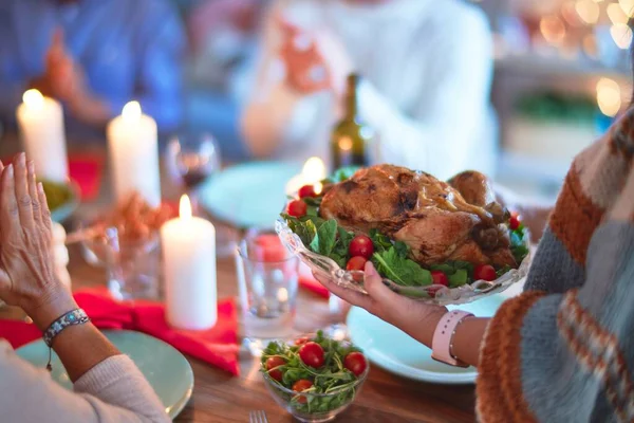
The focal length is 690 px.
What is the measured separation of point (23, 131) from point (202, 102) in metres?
2.15

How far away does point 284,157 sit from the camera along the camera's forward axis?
92.7 inches

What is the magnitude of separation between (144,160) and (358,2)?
111cm

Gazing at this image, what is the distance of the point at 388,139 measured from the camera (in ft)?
6.61

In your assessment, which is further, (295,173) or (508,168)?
(508,168)

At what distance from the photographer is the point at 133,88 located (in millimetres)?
3184

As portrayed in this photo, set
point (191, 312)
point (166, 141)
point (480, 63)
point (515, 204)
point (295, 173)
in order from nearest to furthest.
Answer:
point (191, 312)
point (515, 204)
point (295, 173)
point (480, 63)
point (166, 141)

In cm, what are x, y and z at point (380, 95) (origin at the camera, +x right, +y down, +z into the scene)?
(21, -39, 229)

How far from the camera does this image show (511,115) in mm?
3545

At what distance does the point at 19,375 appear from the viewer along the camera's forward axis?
0.68 meters

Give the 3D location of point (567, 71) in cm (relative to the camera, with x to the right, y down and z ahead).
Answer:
(120, -67, 326)

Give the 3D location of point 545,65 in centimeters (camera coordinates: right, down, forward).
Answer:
(109, -70, 327)

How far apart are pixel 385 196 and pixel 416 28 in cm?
145

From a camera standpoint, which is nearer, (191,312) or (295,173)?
(191,312)

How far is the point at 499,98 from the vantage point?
3.55 meters

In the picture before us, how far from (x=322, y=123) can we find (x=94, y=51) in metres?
1.46

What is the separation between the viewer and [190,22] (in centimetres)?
377

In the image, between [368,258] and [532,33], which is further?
[532,33]

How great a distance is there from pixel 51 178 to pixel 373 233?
0.97 m

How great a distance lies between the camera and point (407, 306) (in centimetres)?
86

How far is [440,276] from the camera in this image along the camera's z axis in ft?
2.87

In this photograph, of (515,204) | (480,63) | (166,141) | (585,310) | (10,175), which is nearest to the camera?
(585,310)

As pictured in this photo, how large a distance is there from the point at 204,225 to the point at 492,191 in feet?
1.53
